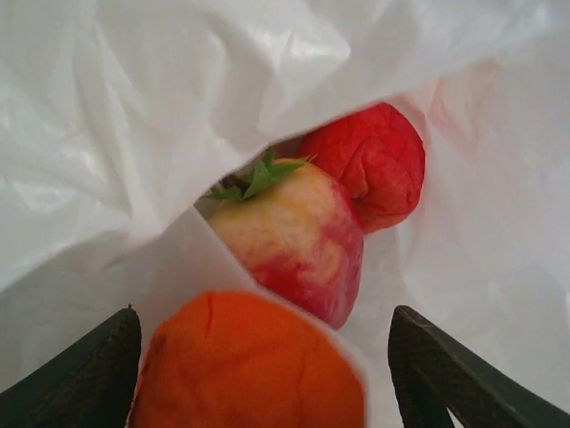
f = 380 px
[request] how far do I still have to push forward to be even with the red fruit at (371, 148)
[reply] About 67 mm.
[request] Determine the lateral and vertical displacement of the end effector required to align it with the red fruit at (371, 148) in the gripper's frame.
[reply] Right: 41 mm, up: 24 mm.
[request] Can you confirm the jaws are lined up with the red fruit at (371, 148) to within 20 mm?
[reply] No.
